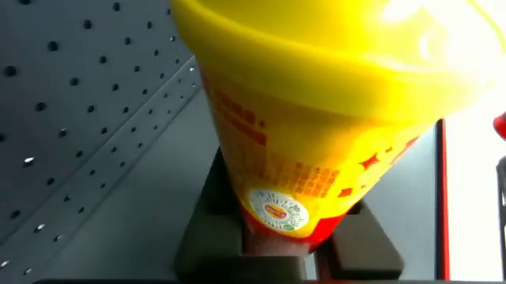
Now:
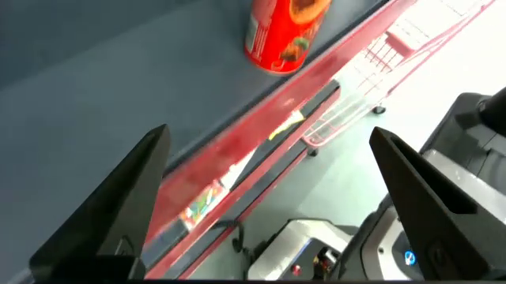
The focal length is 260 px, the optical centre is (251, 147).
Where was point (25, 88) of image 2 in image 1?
out of view
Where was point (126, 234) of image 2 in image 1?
on the gripper
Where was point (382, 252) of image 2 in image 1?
out of view
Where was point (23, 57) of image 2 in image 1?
out of view
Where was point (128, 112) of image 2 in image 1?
out of view
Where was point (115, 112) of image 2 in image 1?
out of view
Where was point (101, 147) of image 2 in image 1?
out of view
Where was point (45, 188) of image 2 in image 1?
out of view
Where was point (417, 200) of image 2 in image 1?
on the gripper
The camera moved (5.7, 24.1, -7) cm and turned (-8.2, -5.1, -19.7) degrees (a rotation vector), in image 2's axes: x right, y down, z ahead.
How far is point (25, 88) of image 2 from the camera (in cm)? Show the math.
In image 1: out of view, so can't triangulate
Depth by eye ≈ 21.3 cm
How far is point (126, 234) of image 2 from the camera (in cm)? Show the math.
In image 1: it moves with the camera, so can't triangulate
Depth by eye ≈ 8.3 cm
